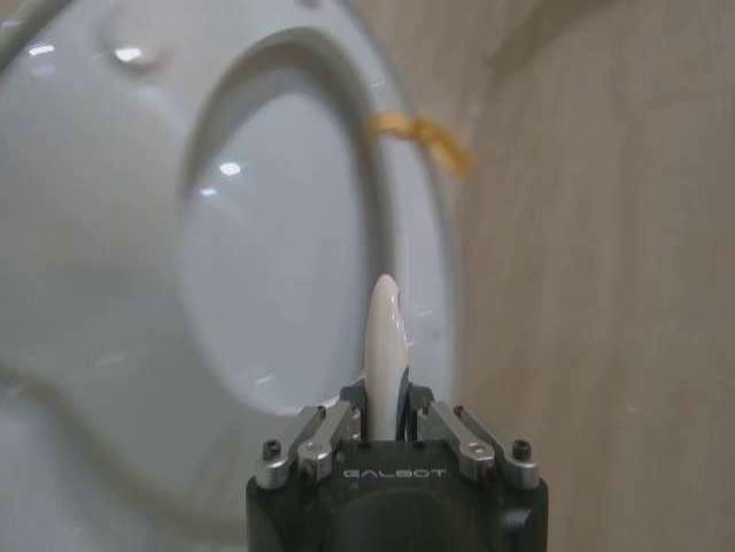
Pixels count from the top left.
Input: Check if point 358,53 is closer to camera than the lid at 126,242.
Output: nope
